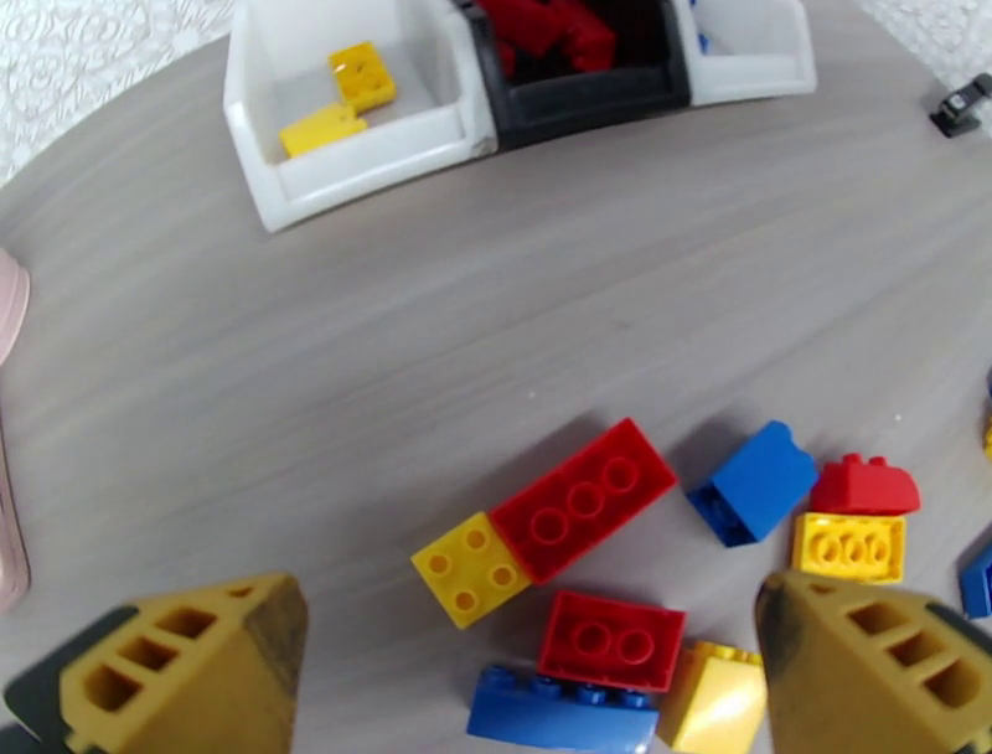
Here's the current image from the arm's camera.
### After mirroring the image top-to-bottom, which would appear higher, the blue brick at pixel 546,713 or the square yellow studded brick at pixel 466,567?
the blue brick

### Working up from the photo's lower edge, would the square yellow studded brick at pixel 466,567 be met sooner than the blue brick at pixel 546,713?
no

